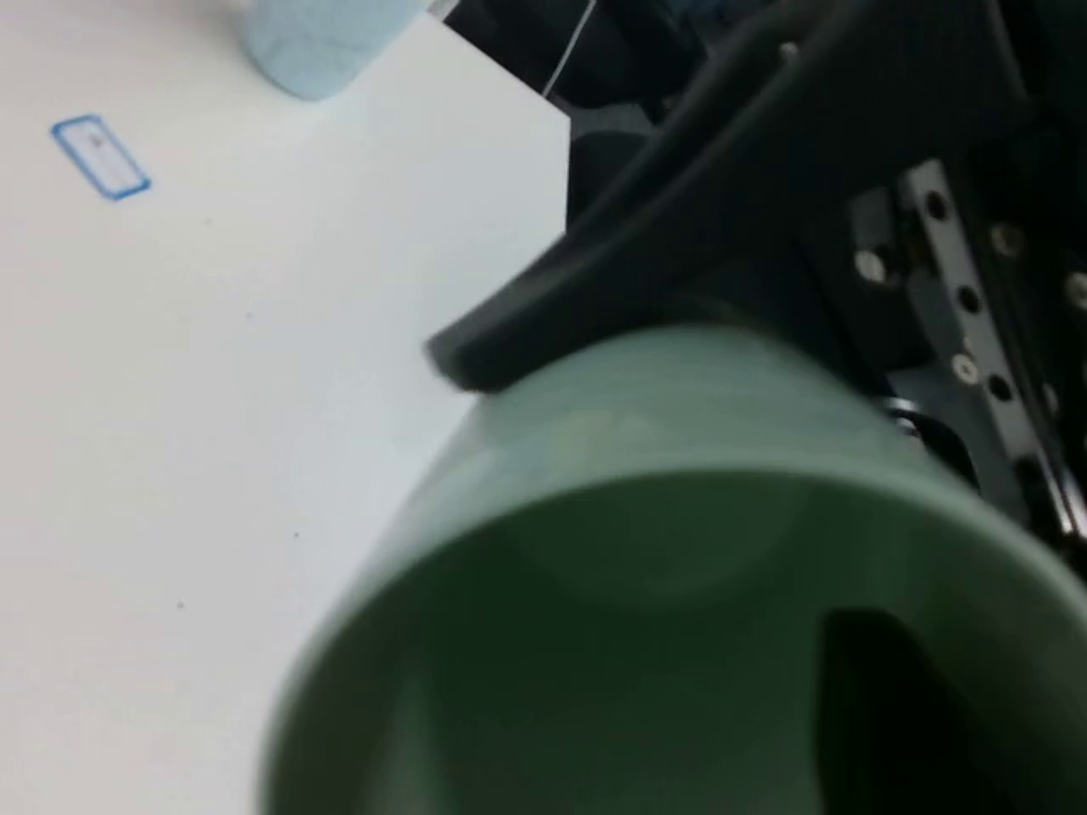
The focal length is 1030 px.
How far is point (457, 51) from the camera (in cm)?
66.7
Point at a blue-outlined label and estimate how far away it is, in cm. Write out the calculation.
Position in the image: (85, 136)
Opposite edges: (70, 119), (131, 194)
Size in the image = √((131 - 70)² + (194 - 119)²) = 97 px
Physical size ≈ 4.0 cm
Depth = focal length × physical size / size in the image = 1030 × 4.0 / 97 = 42.5 cm
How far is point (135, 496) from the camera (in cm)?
35.7
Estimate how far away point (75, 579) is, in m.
0.33
